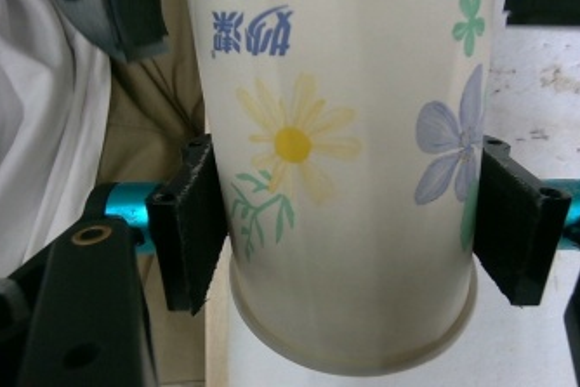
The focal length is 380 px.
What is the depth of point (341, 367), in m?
0.090
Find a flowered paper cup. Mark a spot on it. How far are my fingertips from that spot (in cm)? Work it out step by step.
Where the fingertips would meet: pixel (340, 200), depth: about 11.2 cm
Flowered paper cup: pixel (344, 52), depth: about 6.4 cm
Forward = object depth - fingertip depth = 6.4 - 11.2 = -4.8 cm
Right of the fingertips: about -0.3 cm
Down from the fingertips: about -2.8 cm
Straight-line distance = sqrt(forward^2 + right^2 + down^2) = sqrt((-4.8)^2 + (-0.3)^2 + (-2.8)^2) = 5.6 cm
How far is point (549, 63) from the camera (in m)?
0.196
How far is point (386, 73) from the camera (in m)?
0.066
